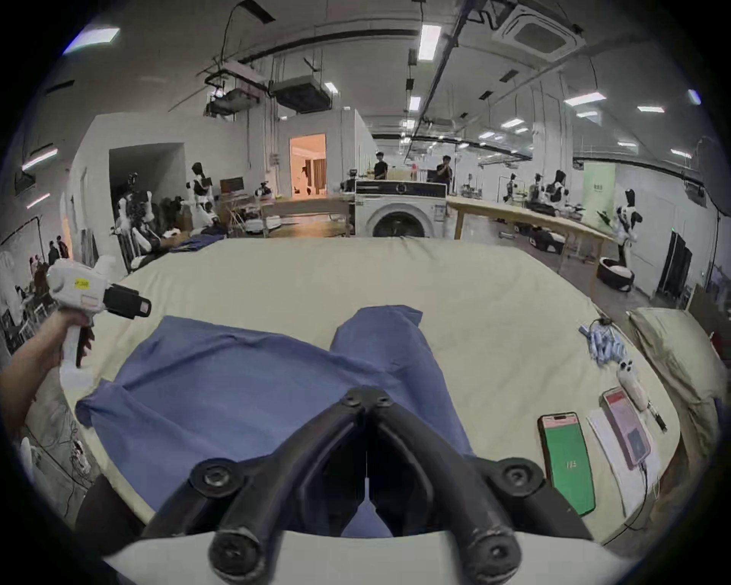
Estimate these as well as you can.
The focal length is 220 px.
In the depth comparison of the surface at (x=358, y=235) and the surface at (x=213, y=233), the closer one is the surface at (x=358, y=235).
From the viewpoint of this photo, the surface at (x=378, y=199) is 128 centimetres away.
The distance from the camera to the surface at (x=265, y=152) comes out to 475 centimetres.
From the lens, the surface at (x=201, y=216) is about 293 centimetres away.
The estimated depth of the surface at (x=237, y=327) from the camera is 39 centimetres.
